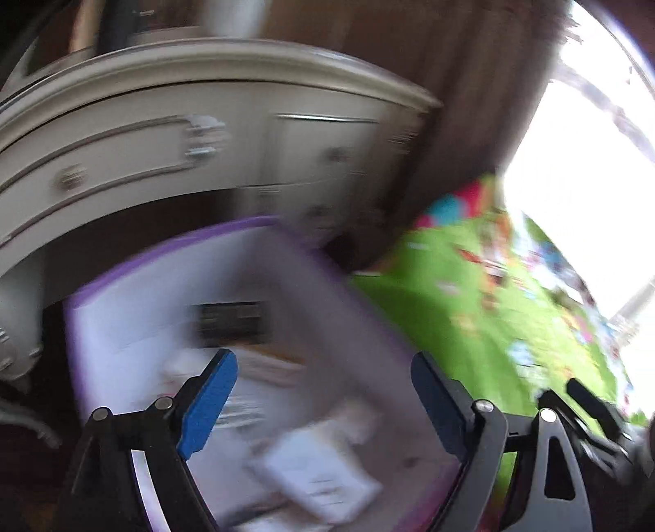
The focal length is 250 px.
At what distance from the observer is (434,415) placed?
3.10 inches

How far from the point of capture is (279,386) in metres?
0.27

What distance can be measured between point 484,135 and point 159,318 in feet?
2.03

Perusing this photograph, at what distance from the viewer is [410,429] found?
212 mm

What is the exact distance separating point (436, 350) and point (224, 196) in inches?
12.63

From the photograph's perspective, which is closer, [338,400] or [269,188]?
[338,400]

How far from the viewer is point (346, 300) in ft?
0.77

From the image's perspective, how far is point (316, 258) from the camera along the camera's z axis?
25.1 cm

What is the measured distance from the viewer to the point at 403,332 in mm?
217

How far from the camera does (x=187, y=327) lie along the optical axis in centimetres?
27.8

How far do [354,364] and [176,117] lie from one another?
338mm

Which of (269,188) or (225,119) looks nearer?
(225,119)

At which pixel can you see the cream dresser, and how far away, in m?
(172, 135), 0.210 m

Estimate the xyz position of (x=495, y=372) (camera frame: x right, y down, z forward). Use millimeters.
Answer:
(189, 99, 217)

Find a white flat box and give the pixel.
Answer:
(323, 474)

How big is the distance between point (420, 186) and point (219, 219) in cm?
41.1

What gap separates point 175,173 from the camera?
0.25 meters

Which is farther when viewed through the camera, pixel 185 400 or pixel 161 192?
pixel 161 192

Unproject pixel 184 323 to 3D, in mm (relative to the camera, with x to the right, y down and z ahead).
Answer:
(-173, 52, 279)
